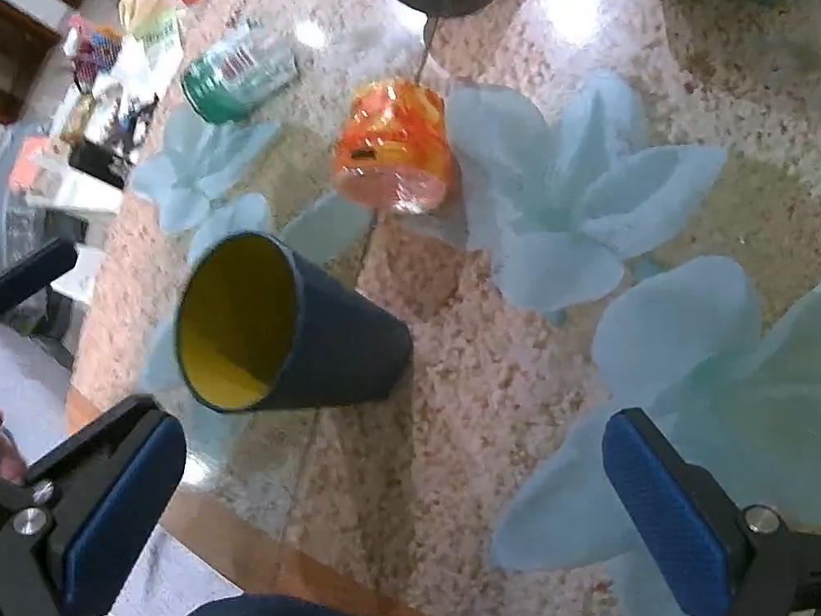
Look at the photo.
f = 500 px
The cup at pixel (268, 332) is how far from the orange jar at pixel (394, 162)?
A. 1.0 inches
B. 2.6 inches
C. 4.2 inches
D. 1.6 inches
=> C
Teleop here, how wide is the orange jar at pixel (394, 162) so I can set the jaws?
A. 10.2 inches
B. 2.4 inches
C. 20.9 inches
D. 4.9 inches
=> B
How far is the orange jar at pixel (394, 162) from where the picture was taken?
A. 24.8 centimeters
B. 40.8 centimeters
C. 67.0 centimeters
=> A
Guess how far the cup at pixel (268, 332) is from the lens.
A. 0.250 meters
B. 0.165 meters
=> A
